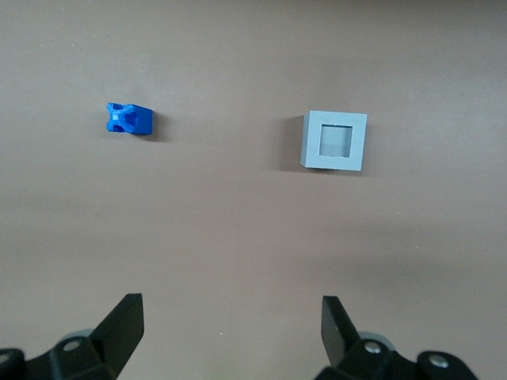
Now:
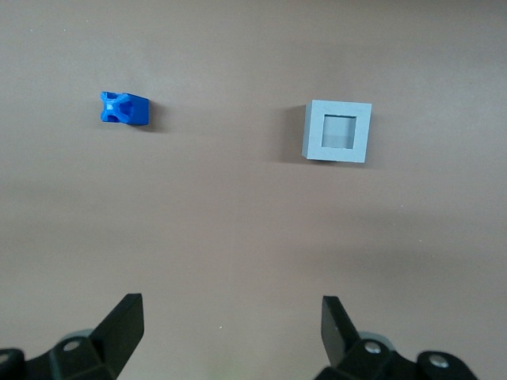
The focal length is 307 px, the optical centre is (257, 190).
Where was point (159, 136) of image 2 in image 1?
[162, 145]
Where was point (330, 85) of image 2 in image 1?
[327, 96]
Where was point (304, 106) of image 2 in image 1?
[302, 116]
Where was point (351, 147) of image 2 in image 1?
[348, 156]
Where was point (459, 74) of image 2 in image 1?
[451, 86]
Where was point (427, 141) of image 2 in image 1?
[421, 150]
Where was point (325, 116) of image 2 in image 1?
[323, 126]
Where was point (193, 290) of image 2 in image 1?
[194, 296]
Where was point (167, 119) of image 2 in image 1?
[170, 129]
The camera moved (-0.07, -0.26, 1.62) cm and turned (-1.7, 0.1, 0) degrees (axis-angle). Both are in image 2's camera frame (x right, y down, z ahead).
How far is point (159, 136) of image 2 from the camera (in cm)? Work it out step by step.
Match in image 1: (162, 145)
Lens distortion: small
Corrected for the turn = (162, 145) rotated by (1.7, -0.1, 0) degrees = (161, 136)
Shift in x = 161 - 159 = 2 px, too small to triangulate
Depth ~ 55.2 cm
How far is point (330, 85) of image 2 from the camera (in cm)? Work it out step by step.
Match in image 1: (327, 96)
Lens distortion: small
Corrected for the turn = (327, 96) rotated by (1.7, -0.1, 0) degrees = (327, 86)
Shift in x = 327 - 330 = -3 px, too small to triangulate
Depth ~ 53.0 cm
